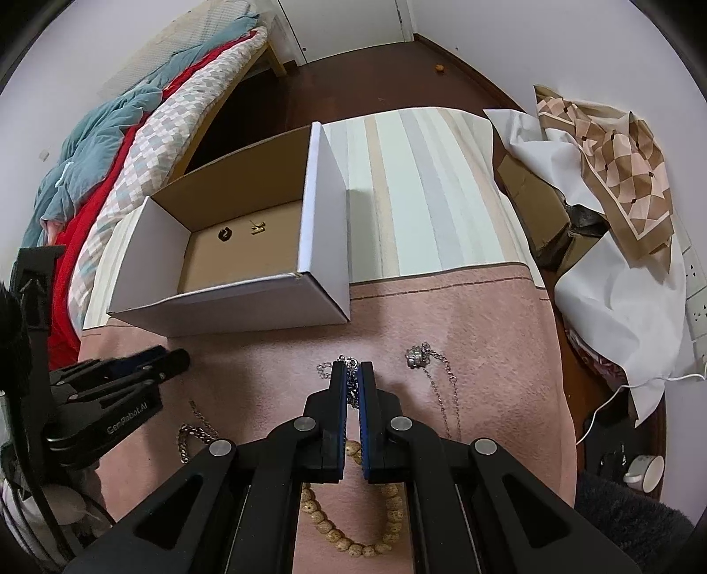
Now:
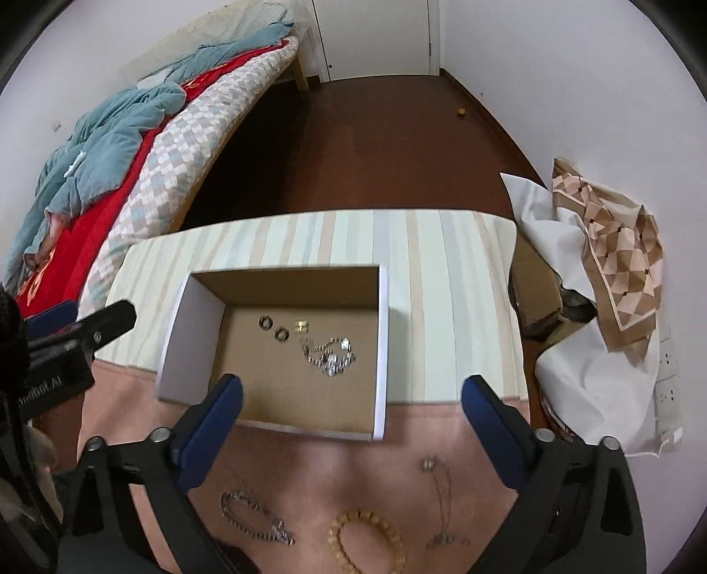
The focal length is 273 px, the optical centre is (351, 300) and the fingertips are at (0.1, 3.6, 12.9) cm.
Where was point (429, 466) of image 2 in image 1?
[420, 360]
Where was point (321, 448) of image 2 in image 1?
[280, 352]
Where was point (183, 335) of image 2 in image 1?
[140, 252]
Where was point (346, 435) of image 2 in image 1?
[266, 278]
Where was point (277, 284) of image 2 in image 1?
[225, 181]
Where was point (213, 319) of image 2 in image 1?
[175, 242]
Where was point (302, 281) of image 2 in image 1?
[245, 169]
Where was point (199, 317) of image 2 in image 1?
[159, 237]
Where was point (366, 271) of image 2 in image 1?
[300, 133]
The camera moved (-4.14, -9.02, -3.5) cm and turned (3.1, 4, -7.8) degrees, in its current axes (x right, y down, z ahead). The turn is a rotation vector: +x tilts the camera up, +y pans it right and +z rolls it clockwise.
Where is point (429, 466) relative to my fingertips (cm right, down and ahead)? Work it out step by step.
Match in image 1: (420, 360)
Lens distortion: too large to triangulate
Depth by eye ≈ 19.0 cm
Right of the camera ≈ 6.5 cm
Down from the camera ≈ 13.8 cm
Offset = (right, down, depth) - fingertips = (6.5, 13.8, 19.0) - (0.1, 3.6, 12.9) = (6.4, 10.2, 6.1) cm
Between the fingers? no
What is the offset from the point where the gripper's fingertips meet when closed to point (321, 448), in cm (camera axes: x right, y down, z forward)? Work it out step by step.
Match in image 1: (280, 352)
Lens distortion: too large to triangulate
Depth by eye ≈ 20.9 cm
Right of the camera ≈ -2.6 cm
Down from the camera ≈ 12.7 cm
Offset = (right, down, depth) - fingertips = (-2.6, 12.7, 20.9) - (0.1, 3.6, 12.9) = (-2.7, 9.1, 8.0) cm
Between the fingers? no
